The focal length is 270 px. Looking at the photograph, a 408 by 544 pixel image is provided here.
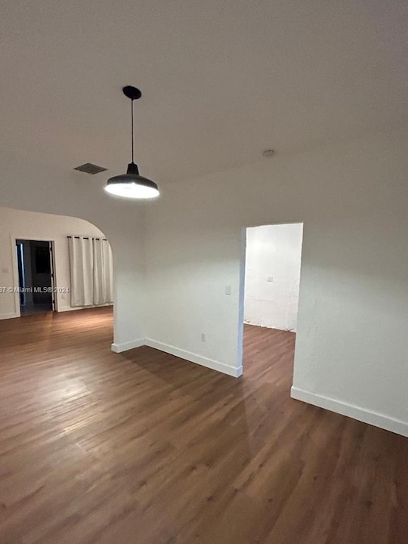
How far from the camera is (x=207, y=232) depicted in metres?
3.87

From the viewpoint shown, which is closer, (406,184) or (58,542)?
(58,542)

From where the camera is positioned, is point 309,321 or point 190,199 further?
point 190,199

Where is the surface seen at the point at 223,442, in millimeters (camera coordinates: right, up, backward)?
(175, -1532, -2289)

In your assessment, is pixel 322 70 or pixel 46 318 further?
pixel 46 318

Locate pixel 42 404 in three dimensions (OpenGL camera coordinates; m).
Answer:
(-1.76, -1.46, -2.89)

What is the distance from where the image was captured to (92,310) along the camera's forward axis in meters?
8.19

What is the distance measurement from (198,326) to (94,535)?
271 centimetres

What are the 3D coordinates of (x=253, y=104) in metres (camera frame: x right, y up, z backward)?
(0.39, 1.28, -2.15)

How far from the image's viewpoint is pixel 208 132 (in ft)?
8.63

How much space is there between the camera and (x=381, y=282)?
251cm

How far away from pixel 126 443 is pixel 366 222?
3.01 m

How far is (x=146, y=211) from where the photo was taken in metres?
4.75

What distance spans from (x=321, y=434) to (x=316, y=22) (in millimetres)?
3000

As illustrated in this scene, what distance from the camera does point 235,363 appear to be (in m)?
3.60

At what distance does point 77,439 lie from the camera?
7.62ft

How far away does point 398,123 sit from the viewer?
2.34 metres

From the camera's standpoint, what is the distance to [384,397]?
2468 mm

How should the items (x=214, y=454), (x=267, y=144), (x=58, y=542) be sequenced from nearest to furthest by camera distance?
(x=58, y=542), (x=214, y=454), (x=267, y=144)

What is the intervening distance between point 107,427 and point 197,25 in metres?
3.07

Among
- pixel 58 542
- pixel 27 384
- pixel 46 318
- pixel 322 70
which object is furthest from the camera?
pixel 46 318

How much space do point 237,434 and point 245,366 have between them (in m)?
1.59

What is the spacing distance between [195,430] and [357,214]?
263 cm
